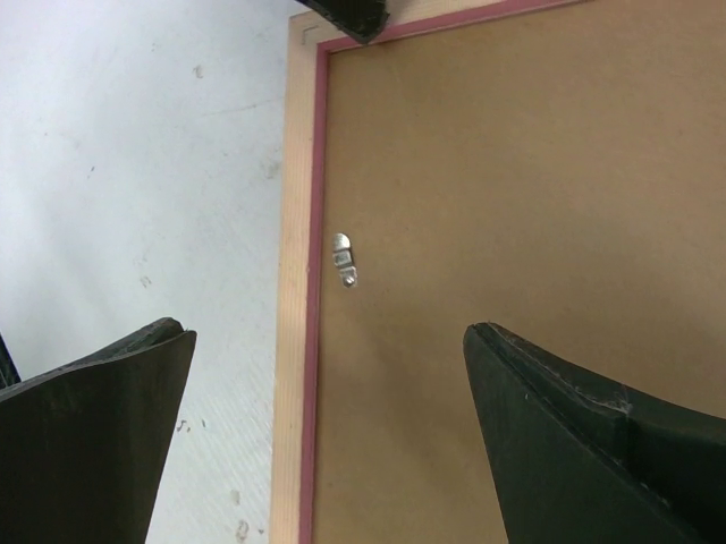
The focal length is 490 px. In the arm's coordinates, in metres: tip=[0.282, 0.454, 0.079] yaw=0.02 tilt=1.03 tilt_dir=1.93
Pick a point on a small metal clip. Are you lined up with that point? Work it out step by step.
Small metal clip: pixel (344, 263)
Spot straight below the gripper: (401, 324)
Gap right in the image ≈ -0.025 m
Gap up in the image ≈ 0.027 m
Image right, in the arm's axes = (cos(yaw), sin(yaw)) = (cos(0.02), sin(0.02)) = (1.000, 0.020)
Image up, in the arm's axes = (-sin(yaw), cos(yaw)) = (-0.020, 1.000)
Move = gap right · image right + gap up · image up = -0.025 · (1.000, 0.020) + 0.027 · (-0.020, 1.000) = (-0.026, 0.026) m
Target = tip + move = (0.282, 0.454) + (-0.026, 0.026) = (0.256, 0.480) m
Length of the move = √((-0.026)² + 0.026²) = 0.037 m
Lined up (within 0.02 m)? 0.037 ≥ 0.02, so no
